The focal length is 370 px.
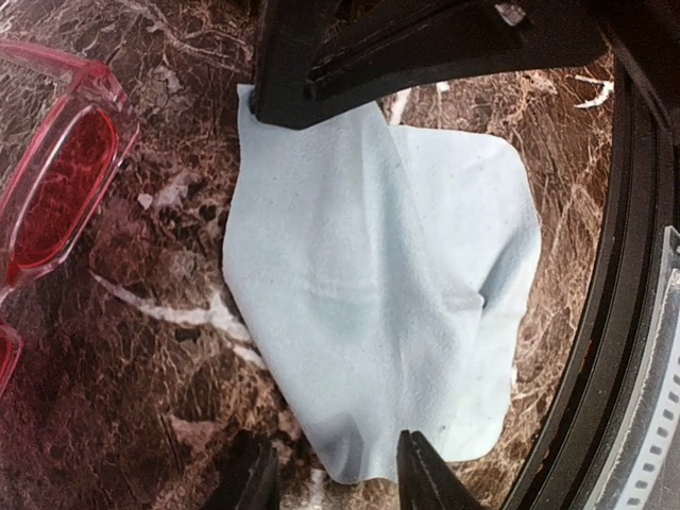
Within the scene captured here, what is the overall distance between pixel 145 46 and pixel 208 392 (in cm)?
13.4

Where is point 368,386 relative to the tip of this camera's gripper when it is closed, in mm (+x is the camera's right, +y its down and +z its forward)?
(9, -13, 18)

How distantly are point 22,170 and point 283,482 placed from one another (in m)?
0.12

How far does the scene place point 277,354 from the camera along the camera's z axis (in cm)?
10.9

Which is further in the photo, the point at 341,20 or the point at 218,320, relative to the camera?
the point at 341,20

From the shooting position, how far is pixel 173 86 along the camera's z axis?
0.12m

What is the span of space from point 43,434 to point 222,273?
0.309 ft

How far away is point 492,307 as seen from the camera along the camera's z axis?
0.12 m

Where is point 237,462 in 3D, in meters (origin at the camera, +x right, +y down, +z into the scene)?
(-0.031, 0.068, 0.105)

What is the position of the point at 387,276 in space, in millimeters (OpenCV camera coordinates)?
(18, 6, 115)

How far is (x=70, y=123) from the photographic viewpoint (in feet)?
0.24

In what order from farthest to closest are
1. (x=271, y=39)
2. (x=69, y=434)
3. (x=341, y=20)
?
(x=341, y=20)
(x=69, y=434)
(x=271, y=39)

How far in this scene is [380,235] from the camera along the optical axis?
0.381 feet

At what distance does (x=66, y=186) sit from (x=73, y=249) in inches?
0.95

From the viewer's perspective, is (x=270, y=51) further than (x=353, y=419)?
No

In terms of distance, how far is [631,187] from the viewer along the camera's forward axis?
0.15 metres

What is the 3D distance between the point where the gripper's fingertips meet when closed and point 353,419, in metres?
0.02

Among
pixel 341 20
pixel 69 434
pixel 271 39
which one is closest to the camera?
pixel 271 39

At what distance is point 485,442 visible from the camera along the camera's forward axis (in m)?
0.12

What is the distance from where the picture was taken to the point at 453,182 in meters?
0.13

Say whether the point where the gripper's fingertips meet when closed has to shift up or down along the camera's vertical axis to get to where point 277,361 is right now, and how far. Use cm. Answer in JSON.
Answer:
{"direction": "up", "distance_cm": 2.2}

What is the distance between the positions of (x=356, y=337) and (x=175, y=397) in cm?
6.2

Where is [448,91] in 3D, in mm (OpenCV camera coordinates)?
(49, -69, 136)

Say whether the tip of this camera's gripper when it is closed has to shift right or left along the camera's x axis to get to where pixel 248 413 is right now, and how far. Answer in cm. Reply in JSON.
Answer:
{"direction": "left", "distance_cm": 2.9}

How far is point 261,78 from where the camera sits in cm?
7.3

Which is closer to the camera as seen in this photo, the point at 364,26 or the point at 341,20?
the point at 364,26

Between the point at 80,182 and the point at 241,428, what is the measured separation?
102 mm
